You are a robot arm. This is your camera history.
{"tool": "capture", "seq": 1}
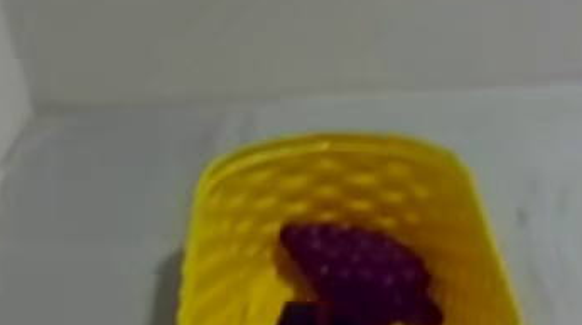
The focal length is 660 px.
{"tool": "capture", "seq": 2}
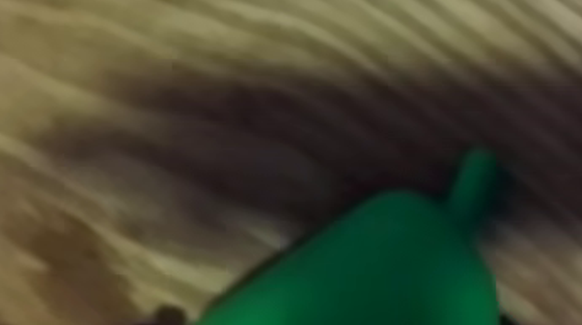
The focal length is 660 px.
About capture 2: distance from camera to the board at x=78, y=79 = 151 mm
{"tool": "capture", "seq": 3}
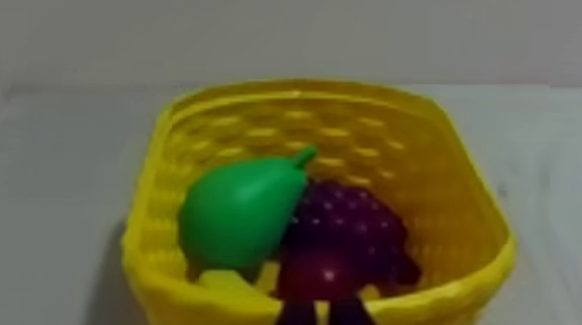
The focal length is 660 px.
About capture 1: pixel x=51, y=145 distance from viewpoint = 674 mm
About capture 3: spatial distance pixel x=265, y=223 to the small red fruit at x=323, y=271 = 44 mm
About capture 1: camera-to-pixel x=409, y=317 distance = 430 mm
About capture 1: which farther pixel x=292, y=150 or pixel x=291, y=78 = pixel x=291, y=78
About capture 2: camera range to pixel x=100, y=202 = 156 mm
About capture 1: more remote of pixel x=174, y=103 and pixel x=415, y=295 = pixel x=174, y=103
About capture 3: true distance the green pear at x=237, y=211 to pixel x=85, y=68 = 389 mm
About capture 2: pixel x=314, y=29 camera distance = 138 mm
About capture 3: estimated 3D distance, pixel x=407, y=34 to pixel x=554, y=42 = 161 mm
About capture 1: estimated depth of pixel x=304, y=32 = 664 mm
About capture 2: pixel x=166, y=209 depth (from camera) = 153 mm
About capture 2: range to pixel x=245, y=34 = 141 mm
